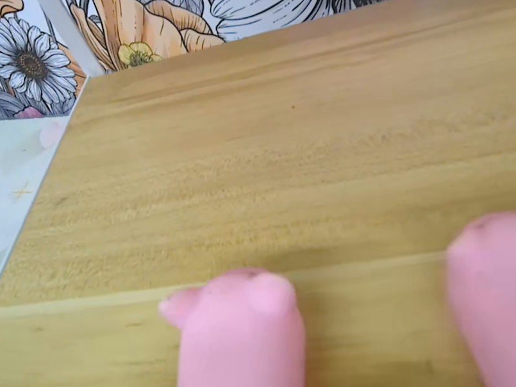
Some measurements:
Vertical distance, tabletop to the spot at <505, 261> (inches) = 1
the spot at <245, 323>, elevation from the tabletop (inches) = 1
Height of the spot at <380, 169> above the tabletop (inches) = 0
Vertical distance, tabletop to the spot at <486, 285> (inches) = 1
